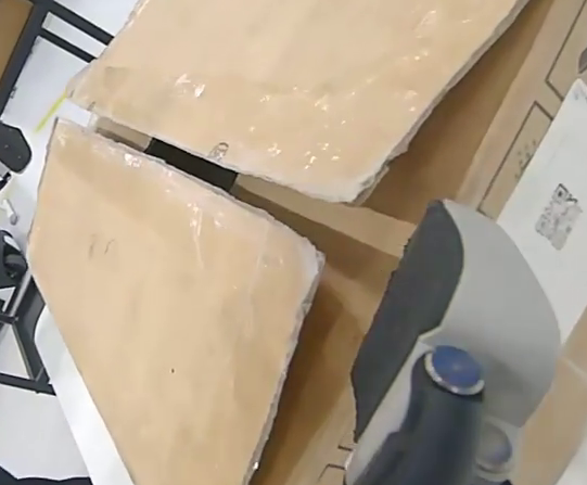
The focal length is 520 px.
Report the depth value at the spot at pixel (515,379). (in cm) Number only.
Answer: 8.9
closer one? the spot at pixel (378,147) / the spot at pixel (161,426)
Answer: spot at pixel (378,147)
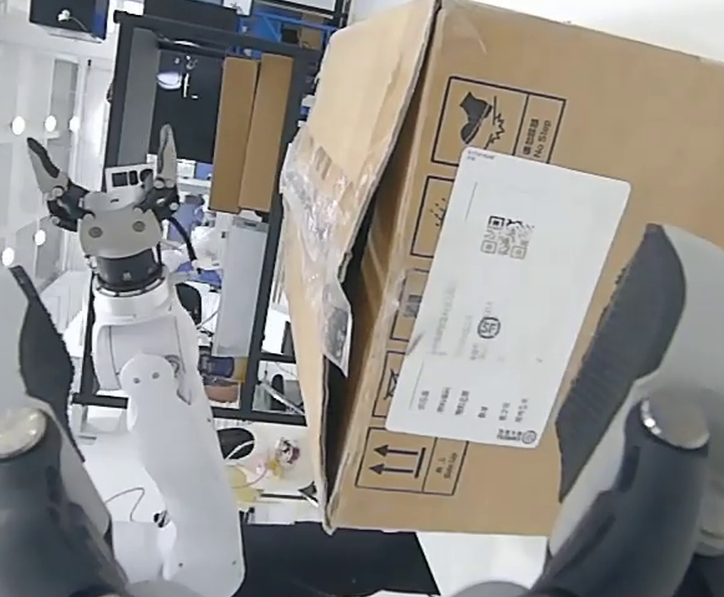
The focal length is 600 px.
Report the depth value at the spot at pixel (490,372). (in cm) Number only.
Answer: 26.8
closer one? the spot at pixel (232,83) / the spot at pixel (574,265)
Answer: spot at pixel (574,265)
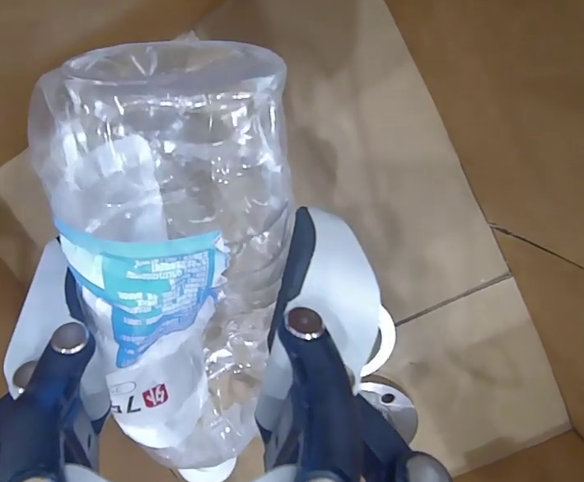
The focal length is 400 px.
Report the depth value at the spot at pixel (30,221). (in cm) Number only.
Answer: 18.7
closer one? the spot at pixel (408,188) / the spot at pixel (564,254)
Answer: spot at pixel (564,254)
